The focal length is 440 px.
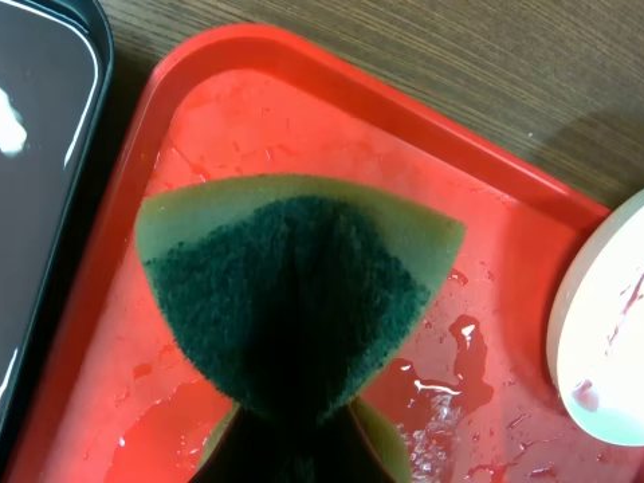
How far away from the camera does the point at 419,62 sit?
211mm

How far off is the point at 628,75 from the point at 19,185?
313mm

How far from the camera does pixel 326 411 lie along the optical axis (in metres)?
0.069

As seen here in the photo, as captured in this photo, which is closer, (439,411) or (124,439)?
(124,439)

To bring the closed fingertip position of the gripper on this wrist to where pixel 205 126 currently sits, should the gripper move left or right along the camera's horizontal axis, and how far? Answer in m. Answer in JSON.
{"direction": "left", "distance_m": 0.043}

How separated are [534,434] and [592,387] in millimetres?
47

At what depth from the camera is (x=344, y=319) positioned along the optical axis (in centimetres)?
7.1

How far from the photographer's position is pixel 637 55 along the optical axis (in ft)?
0.828

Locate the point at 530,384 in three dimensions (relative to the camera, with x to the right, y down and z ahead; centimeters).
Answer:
(12.7, 8.8, 27.2)

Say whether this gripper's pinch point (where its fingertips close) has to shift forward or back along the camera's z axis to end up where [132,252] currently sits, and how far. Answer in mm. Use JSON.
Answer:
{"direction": "forward", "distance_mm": 87}

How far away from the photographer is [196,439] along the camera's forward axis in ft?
0.688

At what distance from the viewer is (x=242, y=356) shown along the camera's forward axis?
0.069m

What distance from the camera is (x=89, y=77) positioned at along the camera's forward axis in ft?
0.538

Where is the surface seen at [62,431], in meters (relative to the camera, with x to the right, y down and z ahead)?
(-0.116, 0.085, 0.187)

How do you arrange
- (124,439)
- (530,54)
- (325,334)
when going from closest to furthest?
(325,334) → (124,439) → (530,54)

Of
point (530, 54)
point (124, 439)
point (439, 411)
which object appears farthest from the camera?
point (439, 411)

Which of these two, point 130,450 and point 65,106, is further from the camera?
point 130,450

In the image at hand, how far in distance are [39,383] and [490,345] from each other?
228 mm

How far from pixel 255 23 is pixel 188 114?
0.160 ft

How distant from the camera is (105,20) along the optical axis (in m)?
0.139

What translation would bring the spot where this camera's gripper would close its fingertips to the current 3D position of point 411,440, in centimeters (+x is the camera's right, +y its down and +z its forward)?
(5.7, 8.0, 15.7)

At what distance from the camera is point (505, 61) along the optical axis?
0.741 feet

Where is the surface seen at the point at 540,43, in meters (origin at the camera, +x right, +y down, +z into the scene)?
(0.113, -0.103, 0.231)

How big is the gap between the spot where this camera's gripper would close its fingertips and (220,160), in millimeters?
121

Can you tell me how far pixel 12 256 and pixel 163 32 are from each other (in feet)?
0.358

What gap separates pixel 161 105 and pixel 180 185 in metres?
0.034
